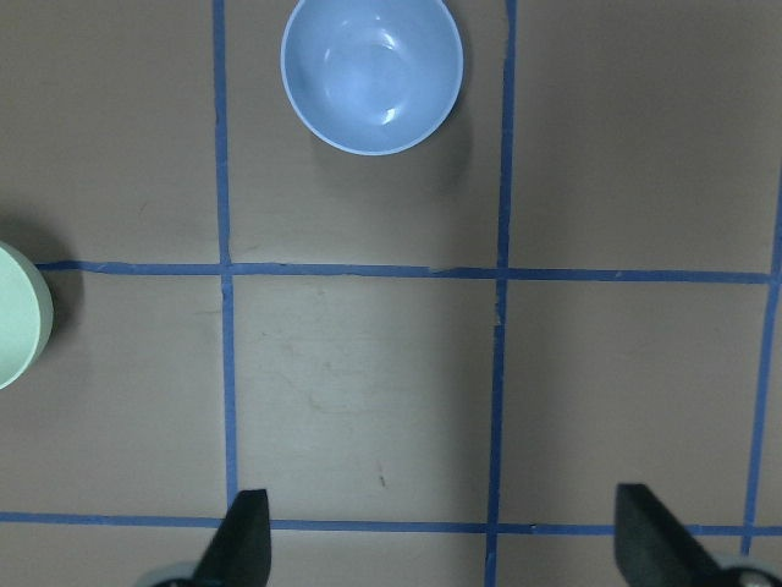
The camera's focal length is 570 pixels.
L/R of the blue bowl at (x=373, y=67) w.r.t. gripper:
left
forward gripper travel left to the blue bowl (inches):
13.1
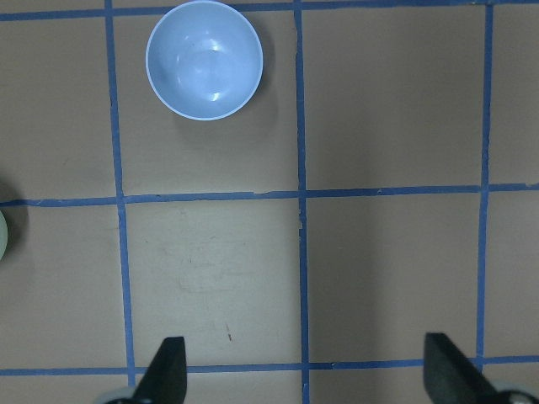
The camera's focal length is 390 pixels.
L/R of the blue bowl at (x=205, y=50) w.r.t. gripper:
left
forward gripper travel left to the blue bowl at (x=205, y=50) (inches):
14.1
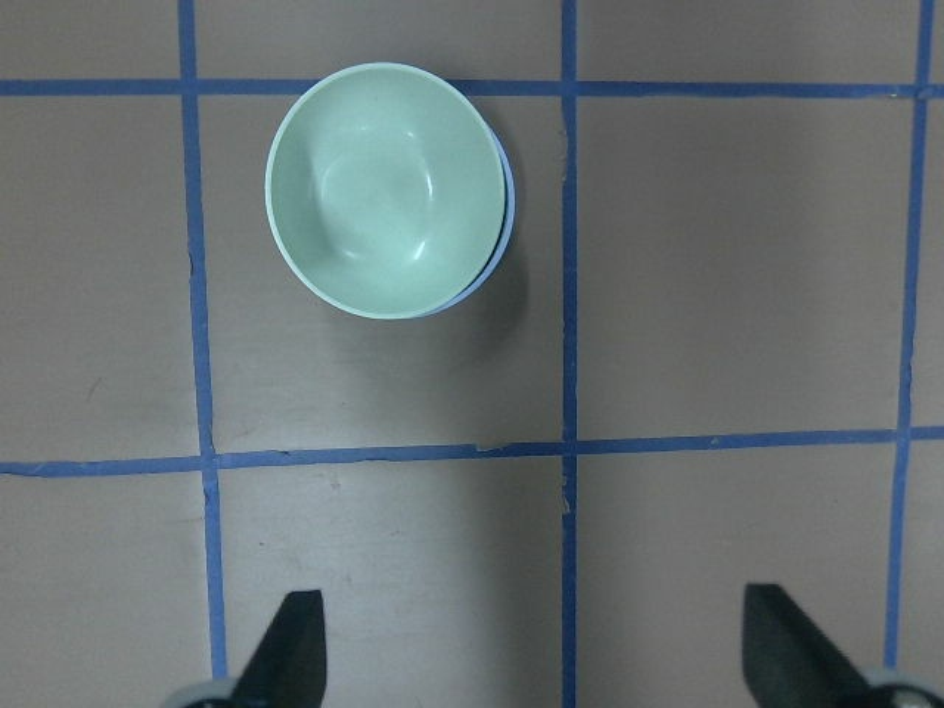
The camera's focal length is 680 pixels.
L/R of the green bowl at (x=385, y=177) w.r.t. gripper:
left
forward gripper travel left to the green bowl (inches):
11.5
